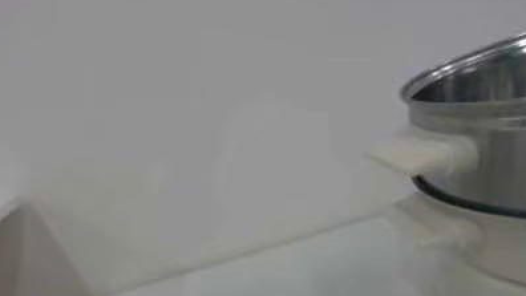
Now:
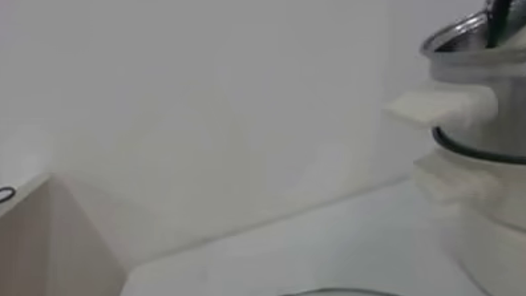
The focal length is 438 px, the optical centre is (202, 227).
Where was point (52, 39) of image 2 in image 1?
[30, 64]
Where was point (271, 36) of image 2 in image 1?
[251, 72]
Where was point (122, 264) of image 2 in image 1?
[94, 294]
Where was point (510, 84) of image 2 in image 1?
[489, 137]
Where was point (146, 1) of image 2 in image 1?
[128, 33]
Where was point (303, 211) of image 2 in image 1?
[279, 245]
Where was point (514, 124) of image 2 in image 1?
[494, 175]
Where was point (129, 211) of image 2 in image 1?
[103, 241]
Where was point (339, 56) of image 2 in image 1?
[316, 94]
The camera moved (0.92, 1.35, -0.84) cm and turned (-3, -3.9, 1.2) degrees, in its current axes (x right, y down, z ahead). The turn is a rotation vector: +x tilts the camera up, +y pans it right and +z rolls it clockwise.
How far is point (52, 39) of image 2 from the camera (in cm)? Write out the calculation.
Match in image 1: (30, 64)
Lens distortion: small
With the camera's turn undone = (30, 64) rotated by (3, 3.9, -1.2) degrees = (57, 45)
Parallax in y = 45 - 39 = 6 px, too small to triangulate
Depth by eye: about 61.0 cm
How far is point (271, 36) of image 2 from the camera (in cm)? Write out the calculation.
Match in image 1: (251, 72)
Lens distortion: small
With the camera's turn undone = (251, 72) rotated by (3, 3.9, -1.2) degrees = (279, 43)
Parallax in x = 279 - 271 = 8 px, too small to triangulate
Depth by eye: about 58.4 cm
